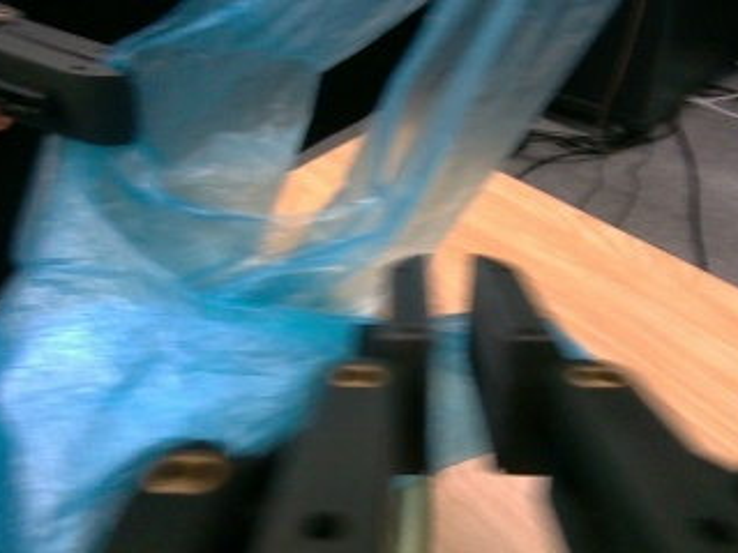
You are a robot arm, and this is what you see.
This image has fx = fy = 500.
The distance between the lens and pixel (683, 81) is 1.5 metres.
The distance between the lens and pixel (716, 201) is 1.3 metres.
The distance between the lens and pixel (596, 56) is 1.4 metres.
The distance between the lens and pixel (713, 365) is 0.4 metres.
